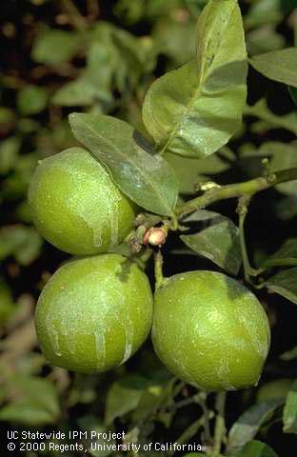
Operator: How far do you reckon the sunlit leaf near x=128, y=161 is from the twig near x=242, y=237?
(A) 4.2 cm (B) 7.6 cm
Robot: B
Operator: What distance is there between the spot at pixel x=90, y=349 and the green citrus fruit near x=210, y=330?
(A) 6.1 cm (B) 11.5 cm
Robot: A
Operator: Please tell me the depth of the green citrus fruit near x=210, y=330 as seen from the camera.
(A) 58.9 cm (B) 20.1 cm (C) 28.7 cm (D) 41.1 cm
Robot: A
